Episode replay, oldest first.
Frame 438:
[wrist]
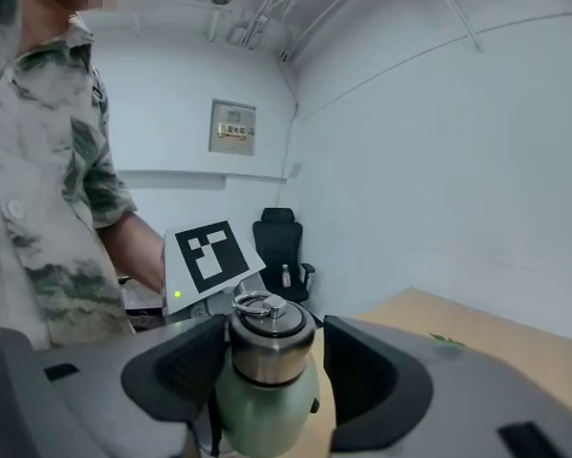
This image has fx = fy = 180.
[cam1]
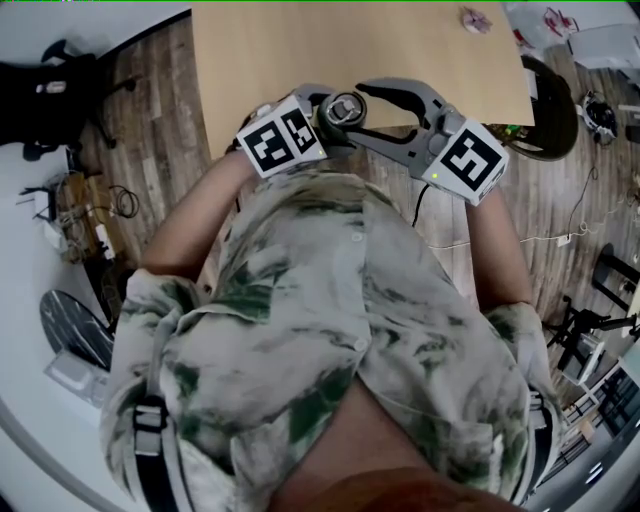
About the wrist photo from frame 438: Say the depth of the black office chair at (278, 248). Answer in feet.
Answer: approximately 6.9 feet
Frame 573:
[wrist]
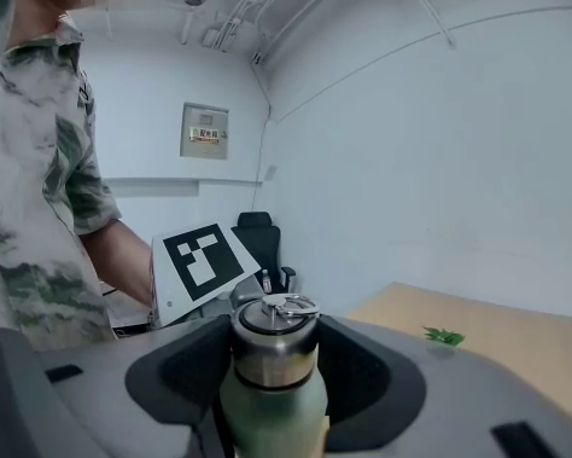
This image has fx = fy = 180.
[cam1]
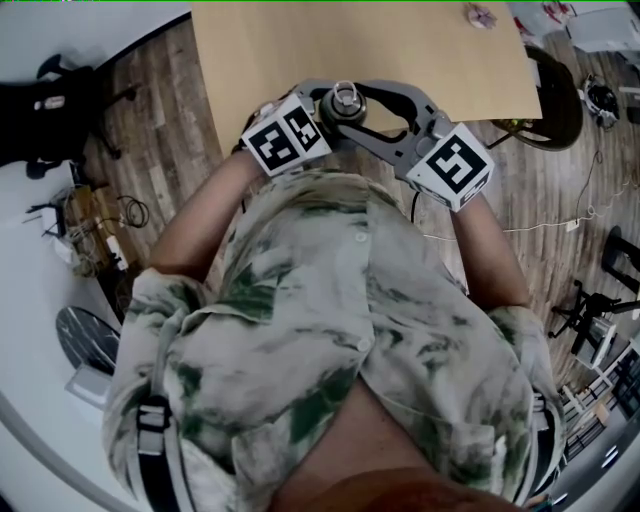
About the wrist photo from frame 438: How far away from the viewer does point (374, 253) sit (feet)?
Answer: approximately 4.3 feet
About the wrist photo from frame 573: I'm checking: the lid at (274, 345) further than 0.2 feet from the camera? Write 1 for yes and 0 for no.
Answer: 1
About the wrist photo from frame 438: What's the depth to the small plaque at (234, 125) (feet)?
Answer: approximately 6.3 feet
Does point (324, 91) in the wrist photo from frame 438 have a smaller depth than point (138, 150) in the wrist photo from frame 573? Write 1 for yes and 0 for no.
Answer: 0
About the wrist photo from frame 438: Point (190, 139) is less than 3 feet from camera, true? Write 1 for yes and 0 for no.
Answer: 0
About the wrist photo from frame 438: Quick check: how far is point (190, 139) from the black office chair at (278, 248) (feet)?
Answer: approximately 5.1 feet
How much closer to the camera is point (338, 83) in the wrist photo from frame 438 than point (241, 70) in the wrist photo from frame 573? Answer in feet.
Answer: 1.3 feet
